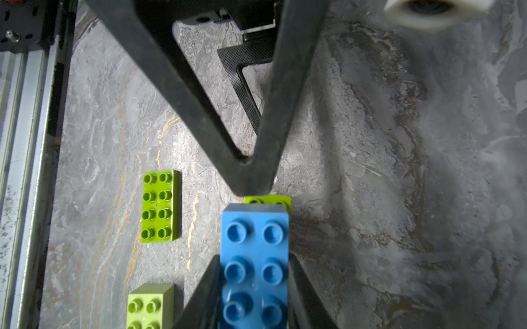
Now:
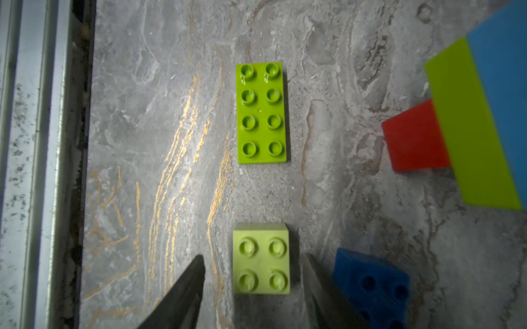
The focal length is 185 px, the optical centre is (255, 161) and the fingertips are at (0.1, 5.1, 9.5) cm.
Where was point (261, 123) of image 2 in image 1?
[157, 214]
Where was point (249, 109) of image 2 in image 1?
[150, 204]
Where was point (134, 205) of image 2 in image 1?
[76, 271]
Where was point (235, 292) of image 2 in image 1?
out of view
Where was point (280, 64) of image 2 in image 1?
[171, 171]
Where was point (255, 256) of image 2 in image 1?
[141, 312]
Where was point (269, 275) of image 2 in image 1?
[146, 327]
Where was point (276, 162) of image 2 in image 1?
[166, 241]
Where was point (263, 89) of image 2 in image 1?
[158, 190]
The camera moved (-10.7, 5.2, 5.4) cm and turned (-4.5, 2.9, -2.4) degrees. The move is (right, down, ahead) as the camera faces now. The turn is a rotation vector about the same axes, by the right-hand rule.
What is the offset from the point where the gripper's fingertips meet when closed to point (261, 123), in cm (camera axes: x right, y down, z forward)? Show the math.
In image 1: (157, 214)
Lens distortion: small
With the camera's turn undone = (157, 214) rotated by (4.5, -2.9, 2.4) degrees = (145, 196)
Disparity in x = 145 - 261 = -116 px
Pixels from centre = 145 - 255 = -110 px
Depth = (focal length · move right - pixels from centre · move ahead) / disparity = (185 · (-10.7) - (-110) · 5.4) / (-116) = (-1979.5 - (-594)) / (-116) = -1385.5 / (-116) = 11.9 cm
Right of the camera ≈ 0.4 cm
Down from the camera ≈ -2.3 cm
From the fingertips = (right, down, depth) - fingertips = (0.4, -2.3, 11.9) - (0.1, 5.1, 9.5) = (0.3, -7.4, 2.4) cm
If I closed now, would that point be between the fingertips? no
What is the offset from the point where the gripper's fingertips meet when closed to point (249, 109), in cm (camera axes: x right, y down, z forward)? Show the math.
In image 1: (150, 204)
Lens distortion: small
With the camera's turn undone = (150, 204) rotated by (4.5, -2.9, 2.4) degrees = (137, 185)
Disparity in x = 137 - 249 = -112 px
Pixels from centre = 137 - 255 = -118 px
Depth = (focal length · move right - pixels from centre · move ahead) / disparity = (185 · (-10.7) - (-118) · 5.4) / (-112) = (-1979.5 - (-637.2)) / (-112) = -1342.3 / (-112) = 12.0 cm
Right of the camera ≈ -0.4 cm
Down from the camera ≈ -3.1 cm
From the fingertips = (right, down, depth) - fingertips = (-0.4, -3.1, 12.0) - (0.1, 5.1, 9.5) = (-0.5, -8.2, 2.5) cm
If I closed now, would that point be between the fingertips? no
